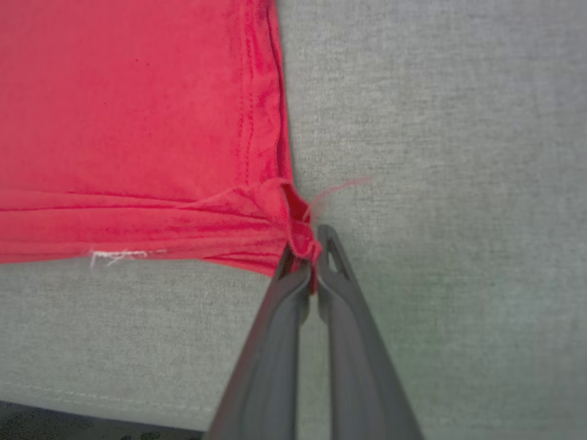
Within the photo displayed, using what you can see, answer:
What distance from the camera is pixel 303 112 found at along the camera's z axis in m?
0.124

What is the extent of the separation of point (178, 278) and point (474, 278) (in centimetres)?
11.7

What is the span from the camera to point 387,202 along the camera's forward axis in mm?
115

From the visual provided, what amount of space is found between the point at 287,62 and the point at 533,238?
12.1 cm

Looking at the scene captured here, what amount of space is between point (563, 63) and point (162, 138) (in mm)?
171

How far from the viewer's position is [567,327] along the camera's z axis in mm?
101

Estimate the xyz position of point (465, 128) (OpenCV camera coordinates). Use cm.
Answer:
(6.8, -3.6, 11.3)

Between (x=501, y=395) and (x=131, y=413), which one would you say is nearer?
(x=501, y=395)

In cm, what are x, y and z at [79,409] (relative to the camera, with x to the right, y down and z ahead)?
(-9.5, 8.4, 13.4)

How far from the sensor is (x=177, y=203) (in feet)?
0.417

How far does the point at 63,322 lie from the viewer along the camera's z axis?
0.451ft

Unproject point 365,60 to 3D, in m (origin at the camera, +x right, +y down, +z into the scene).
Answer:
(0.030, -0.067, 0.123)

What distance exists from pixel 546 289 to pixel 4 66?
267mm

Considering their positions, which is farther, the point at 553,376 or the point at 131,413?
the point at 131,413

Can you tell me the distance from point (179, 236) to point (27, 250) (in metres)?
0.075

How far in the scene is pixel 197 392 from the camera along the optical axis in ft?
0.408

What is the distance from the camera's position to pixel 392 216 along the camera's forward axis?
4.50 inches

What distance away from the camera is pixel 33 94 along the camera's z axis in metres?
0.147

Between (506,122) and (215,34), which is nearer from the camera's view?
(506,122)

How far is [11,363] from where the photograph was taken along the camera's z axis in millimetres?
142

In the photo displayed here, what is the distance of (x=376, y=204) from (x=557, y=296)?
0.075 m
